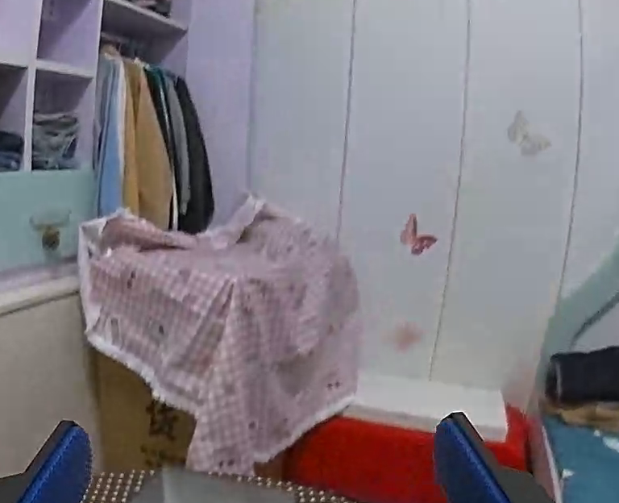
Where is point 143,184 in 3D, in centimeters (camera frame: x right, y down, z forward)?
(-49.4, -20.7, 143.9)

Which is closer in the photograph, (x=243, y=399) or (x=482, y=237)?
(x=243, y=399)

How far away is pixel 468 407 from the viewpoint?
1.526m

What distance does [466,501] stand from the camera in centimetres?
9.7

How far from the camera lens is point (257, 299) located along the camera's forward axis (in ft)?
3.780

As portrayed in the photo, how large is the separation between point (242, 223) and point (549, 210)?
1.055 meters

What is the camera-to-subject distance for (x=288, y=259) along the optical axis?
4.618 feet

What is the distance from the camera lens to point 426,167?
1.667 metres

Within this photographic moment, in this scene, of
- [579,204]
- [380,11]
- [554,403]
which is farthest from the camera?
[380,11]

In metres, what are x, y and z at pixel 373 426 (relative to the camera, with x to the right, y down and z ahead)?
(0.204, 0.531, 1.455)

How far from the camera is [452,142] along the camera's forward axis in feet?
5.342

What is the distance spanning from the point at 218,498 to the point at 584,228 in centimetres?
151.3

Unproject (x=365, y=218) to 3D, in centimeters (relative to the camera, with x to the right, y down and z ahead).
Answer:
(19.7, -11.9, 175.0)

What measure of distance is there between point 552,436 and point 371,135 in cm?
114.1

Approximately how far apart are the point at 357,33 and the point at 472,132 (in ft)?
1.754

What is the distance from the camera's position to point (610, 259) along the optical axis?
147.7 cm

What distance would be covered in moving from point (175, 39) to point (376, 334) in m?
1.357

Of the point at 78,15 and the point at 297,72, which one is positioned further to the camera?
the point at 297,72

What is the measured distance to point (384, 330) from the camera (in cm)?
177.6

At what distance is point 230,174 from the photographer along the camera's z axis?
1796 millimetres

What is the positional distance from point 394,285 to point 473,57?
0.854 metres

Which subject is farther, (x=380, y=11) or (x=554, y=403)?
(x=380, y=11)

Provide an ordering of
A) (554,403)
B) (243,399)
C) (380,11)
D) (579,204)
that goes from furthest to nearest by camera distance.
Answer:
(380,11), (579,204), (554,403), (243,399)
